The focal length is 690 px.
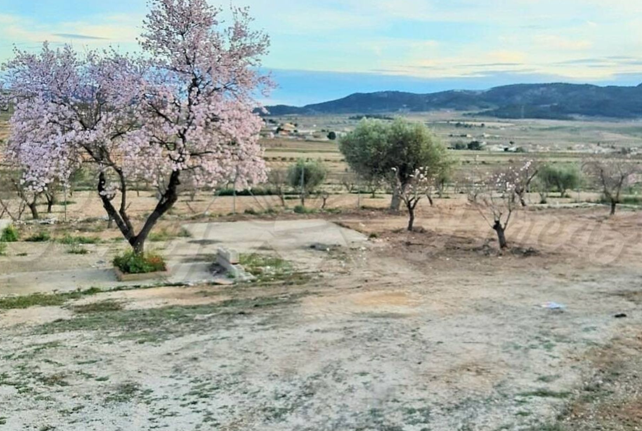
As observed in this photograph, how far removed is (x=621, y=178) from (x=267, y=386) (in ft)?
70.9

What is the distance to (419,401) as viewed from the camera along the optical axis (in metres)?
6.46

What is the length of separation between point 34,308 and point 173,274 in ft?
10.5

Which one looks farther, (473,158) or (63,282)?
(473,158)

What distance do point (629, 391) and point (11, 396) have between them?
6.07 metres

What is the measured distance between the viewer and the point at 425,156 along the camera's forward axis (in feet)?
81.1

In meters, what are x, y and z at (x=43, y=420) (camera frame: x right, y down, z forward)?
(-2.49, 1.84, 6.14)

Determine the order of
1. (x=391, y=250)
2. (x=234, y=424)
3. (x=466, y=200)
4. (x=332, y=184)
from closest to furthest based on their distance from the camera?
(x=234, y=424) < (x=391, y=250) < (x=466, y=200) < (x=332, y=184)

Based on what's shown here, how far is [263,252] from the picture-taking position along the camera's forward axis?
1618 cm

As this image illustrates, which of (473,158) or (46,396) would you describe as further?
(473,158)

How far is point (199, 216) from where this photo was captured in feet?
75.7

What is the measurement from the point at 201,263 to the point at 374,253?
4.05 meters

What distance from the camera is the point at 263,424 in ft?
19.8

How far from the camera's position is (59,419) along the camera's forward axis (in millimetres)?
6149

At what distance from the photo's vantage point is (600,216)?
23161 millimetres

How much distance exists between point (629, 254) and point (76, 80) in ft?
40.5

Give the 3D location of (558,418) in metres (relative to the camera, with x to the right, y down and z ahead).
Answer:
(2.09, 1.78, 6.03)

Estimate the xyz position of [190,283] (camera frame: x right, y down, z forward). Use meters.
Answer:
(-2.44, 1.27, 12.81)

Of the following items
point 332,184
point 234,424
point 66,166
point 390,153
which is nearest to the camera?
point 234,424

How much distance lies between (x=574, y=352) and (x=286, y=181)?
87.7 ft

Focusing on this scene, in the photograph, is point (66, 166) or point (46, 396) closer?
point (46, 396)

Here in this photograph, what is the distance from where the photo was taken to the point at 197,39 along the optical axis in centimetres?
1283

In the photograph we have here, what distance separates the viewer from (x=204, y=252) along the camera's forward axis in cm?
1609
